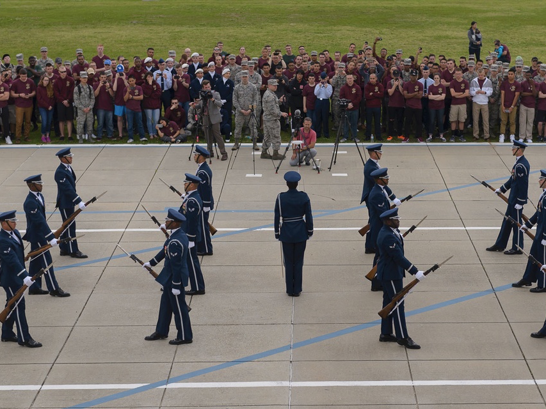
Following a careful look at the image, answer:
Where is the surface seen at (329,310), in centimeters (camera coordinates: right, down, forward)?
(86, 161, 1205)

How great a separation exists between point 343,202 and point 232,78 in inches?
252

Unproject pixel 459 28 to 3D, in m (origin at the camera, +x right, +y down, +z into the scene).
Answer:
(8.32, -7.88, 35.24)

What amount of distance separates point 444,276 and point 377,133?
836 centimetres

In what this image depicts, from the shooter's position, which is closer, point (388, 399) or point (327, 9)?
point (388, 399)

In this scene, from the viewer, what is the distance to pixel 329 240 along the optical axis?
581 inches

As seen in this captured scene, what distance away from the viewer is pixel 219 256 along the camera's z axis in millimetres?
14110

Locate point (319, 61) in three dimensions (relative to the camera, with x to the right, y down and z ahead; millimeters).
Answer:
(1313, -4037, 22243)

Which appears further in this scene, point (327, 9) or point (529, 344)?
point (327, 9)

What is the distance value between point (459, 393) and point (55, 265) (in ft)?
24.4

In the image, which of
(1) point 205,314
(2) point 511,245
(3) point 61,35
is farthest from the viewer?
(3) point 61,35

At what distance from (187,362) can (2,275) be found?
2.87 meters

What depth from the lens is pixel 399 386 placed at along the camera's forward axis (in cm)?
994

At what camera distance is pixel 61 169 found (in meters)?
13.9

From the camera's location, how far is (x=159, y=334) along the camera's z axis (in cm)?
1115

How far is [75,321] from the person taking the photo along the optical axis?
466 inches

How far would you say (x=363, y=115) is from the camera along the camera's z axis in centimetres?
2178

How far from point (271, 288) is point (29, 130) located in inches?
440

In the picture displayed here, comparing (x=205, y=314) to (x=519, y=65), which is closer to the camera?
(x=205, y=314)

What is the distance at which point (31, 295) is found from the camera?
1277cm

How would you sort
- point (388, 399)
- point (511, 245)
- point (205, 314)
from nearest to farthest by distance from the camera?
point (388, 399) < point (205, 314) < point (511, 245)

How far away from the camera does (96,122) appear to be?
2280 centimetres

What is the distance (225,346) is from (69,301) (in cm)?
299
